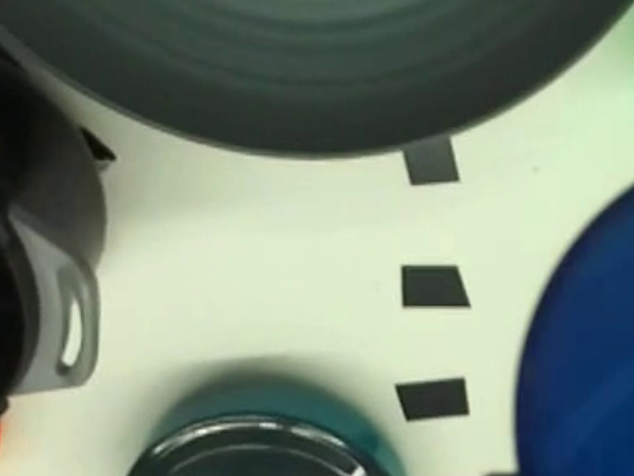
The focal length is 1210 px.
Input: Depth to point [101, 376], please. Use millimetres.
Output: 490 millimetres
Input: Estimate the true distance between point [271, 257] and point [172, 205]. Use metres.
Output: 0.039 metres
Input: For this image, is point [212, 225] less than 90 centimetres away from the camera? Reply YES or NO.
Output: YES
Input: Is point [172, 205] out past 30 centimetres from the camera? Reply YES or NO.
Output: YES
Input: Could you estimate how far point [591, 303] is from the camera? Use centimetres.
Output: 15.3 centimetres
